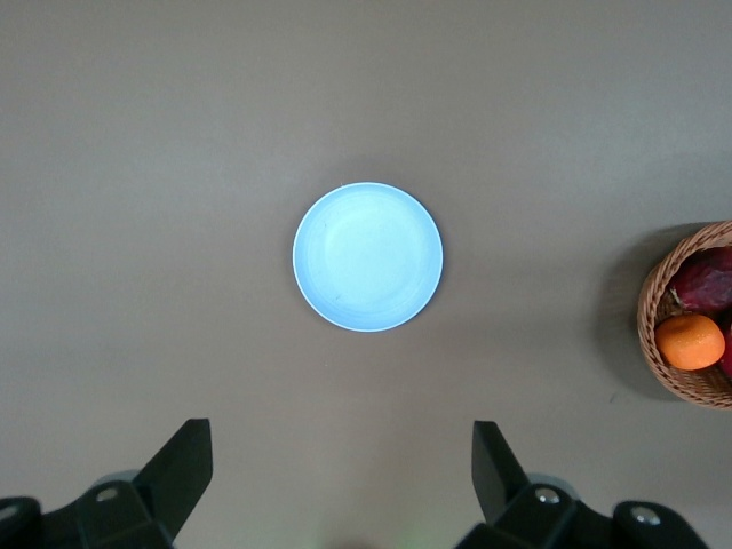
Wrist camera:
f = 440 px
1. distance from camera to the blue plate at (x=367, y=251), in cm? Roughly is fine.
It's roughly 61cm from the lens.
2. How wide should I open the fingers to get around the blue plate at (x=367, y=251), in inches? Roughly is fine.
Somewhere near 8in.
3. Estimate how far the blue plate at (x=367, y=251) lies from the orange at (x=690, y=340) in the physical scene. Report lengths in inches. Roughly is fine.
Around 16in, point to point.
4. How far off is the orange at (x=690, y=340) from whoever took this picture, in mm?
540mm.
